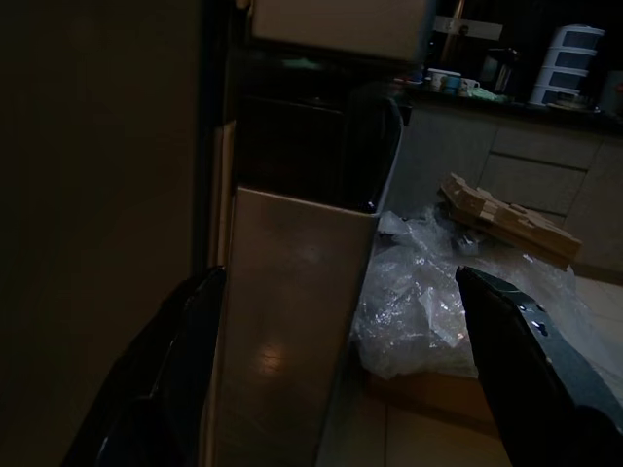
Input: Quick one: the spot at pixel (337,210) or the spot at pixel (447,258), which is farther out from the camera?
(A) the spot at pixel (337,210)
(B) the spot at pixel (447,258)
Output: (B)
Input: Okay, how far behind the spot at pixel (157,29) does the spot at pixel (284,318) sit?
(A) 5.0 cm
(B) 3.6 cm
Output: (B)
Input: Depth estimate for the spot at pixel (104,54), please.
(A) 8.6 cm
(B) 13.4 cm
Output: (B)
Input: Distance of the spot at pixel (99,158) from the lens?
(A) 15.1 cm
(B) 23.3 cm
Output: (A)
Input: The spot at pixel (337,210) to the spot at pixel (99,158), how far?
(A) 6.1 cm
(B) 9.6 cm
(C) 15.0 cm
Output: (B)
